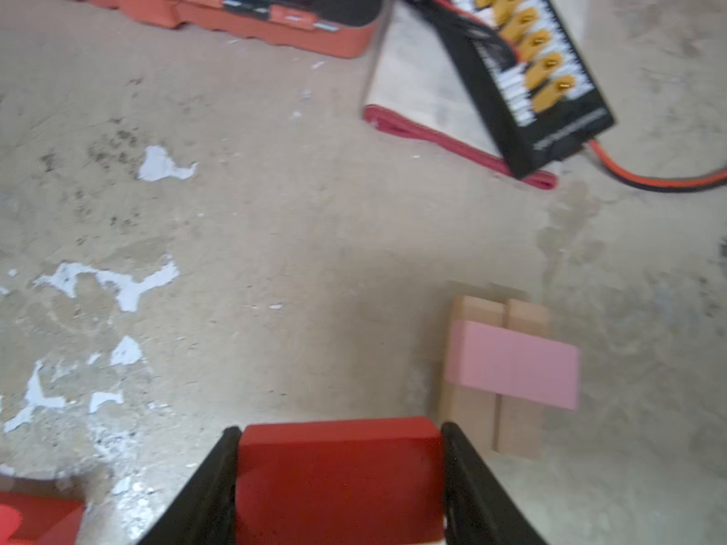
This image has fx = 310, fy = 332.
**Identify the one closer to the camera: the red block at (338,482) or the pink brick at (513,364).**
That's the red block.

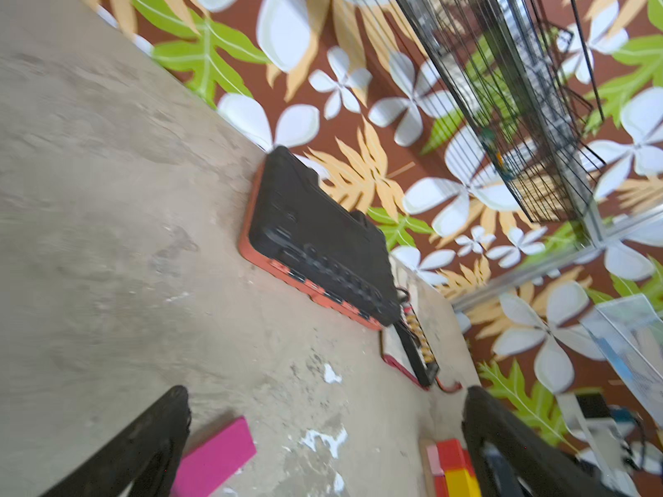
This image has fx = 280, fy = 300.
**Identify the one closer to the camera: the magenta brick at (214,460) or point (164,26).**
That's the magenta brick at (214,460).

